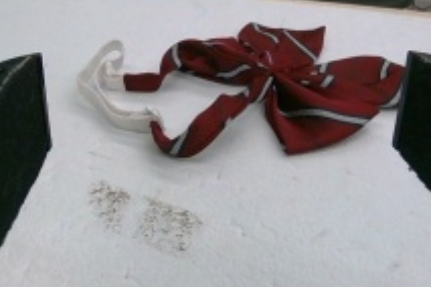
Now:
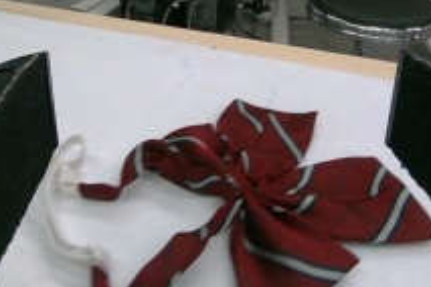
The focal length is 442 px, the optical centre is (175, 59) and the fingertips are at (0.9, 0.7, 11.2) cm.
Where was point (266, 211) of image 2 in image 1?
[295, 83]
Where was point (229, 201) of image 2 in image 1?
[263, 78]
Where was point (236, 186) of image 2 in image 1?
[266, 68]
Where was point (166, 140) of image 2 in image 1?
[199, 41]
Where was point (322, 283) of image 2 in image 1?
[351, 127]
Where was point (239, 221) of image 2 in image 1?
[272, 93]
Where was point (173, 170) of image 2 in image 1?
[204, 68]
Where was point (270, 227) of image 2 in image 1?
[301, 93]
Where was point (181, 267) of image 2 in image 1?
[231, 115]
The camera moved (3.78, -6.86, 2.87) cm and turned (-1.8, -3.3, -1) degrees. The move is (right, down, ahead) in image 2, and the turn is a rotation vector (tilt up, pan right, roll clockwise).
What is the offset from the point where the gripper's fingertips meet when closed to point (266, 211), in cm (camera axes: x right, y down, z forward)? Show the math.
Same point in image 1: (295, 83)
Lens distortion: small
Corrected for the turn = (295, 83) rotated by (1.8, 3.3, 1) degrees = (322, 72)
Parallax in y = 72 - 211 = -139 px
Pixels from centre = 72 - 59 = 13 px
Depth = (focal length · move down - pixels from centre · move ahead) / parallax = (442 · (-6.86) - 13 · 2.87) / (-139) = (-3032.12 - 37.31) / (-139) = -3069.43 / (-139) = 22.1 cm
Right of the camera = (x - centre x) · depth / focal length = (266 - 175) · 22.1 / 442 = 4.6 cm
Down from the camera = (y - centre y) · depth / focal length = (211 - 59) · 22.1 / 442 = 7.6 cm
Offset = (right, down, depth) - fingertips = (4.6, 7.6, 22.1) - (0.9, 0.7, 11.2) = (3.7, 6.9, 10.9) cm
Between the fingers? no
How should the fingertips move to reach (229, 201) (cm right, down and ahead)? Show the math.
Same point in image 1: (263, 78)
Lens distortion: small
Corrected for the turn = (263, 78) rotated by (1.8, 3.3, 1) degrees = (289, 66)
Parallax in y = 66 - 201 = -135 px
Pixels from centre = 66 - 59 = 7 px
Depth = (focal length · move down - pixels from centre · move ahead) / parallax = (442 · (-6.86) - 7 · 2.87) / (-135) = (-3032.12 - 20.09) / (-135) = -3052.21 / (-135) = 22.6 cm
Right of the camera = (x - centre x) · depth / focal length = (229 - 175) · 22.6 / 442 = 2.8 cm
Down from the camera = (y - centre y) · depth / focal length = (201 - 59) · 22.6 / 442 = 7.3 cm
Offset = (right, down, depth) - fingertips = (2.8, 7.3, 22.6) - (0.9, 0.7, 11.2) = (1.9, 6.6, 11.4) cm
Between the fingers? no
